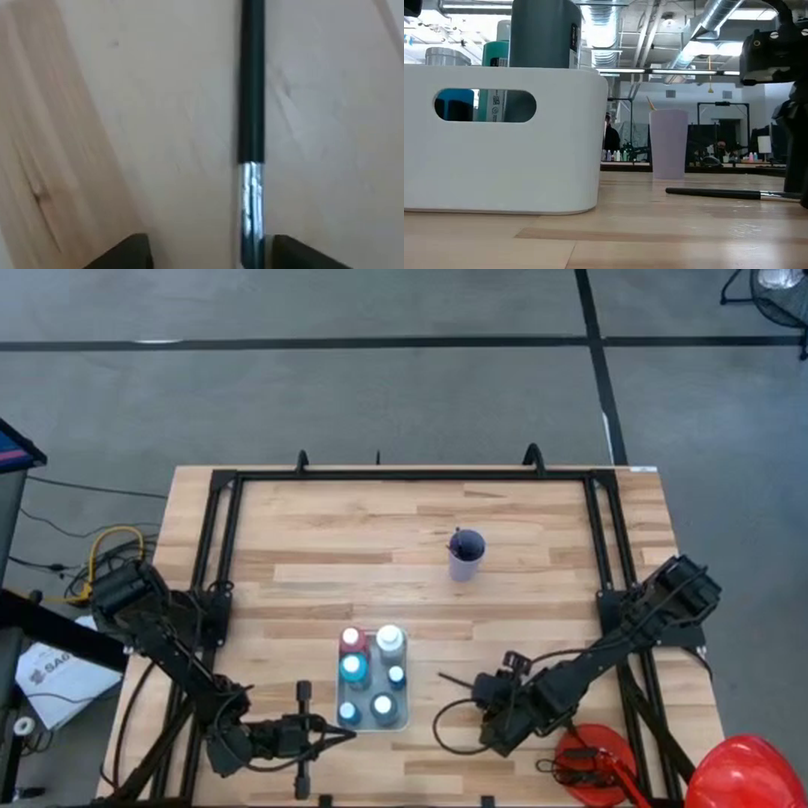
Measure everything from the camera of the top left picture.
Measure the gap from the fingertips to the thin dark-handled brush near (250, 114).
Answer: Approximately 4.1 cm.
